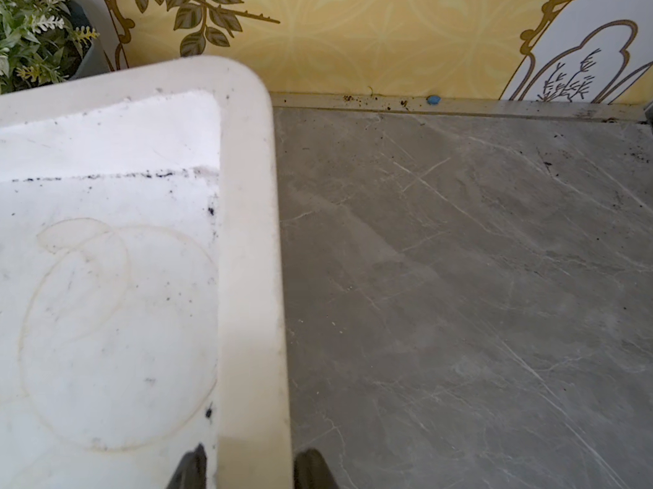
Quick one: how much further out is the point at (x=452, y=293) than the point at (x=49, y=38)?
About 127 mm.
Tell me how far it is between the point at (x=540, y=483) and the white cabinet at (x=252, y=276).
About 343 mm.
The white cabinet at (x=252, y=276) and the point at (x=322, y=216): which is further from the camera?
The point at (x=322, y=216).
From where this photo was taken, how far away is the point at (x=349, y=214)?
About 431 mm.
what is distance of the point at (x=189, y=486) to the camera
About 77 mm.
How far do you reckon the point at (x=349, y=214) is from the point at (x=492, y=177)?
About 152 mm.
